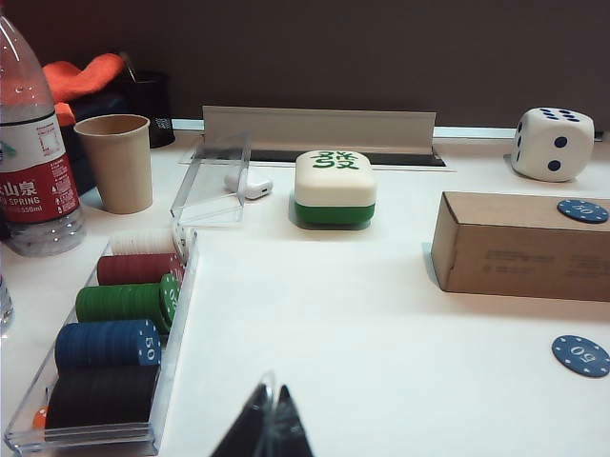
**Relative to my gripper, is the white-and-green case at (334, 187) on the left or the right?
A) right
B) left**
A

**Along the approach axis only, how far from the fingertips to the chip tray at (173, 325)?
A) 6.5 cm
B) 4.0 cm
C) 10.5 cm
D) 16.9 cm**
D

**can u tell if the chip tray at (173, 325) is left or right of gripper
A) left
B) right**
A

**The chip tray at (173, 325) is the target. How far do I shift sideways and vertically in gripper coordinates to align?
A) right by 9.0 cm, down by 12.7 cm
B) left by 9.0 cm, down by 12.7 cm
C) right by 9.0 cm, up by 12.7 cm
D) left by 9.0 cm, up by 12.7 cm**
B

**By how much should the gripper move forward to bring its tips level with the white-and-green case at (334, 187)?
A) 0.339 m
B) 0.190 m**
A

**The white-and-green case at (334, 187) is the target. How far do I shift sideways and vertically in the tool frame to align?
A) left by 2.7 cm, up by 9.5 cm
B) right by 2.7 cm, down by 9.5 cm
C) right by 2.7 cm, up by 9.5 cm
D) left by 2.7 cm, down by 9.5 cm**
B

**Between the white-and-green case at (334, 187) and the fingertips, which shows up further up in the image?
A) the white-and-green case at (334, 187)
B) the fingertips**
A

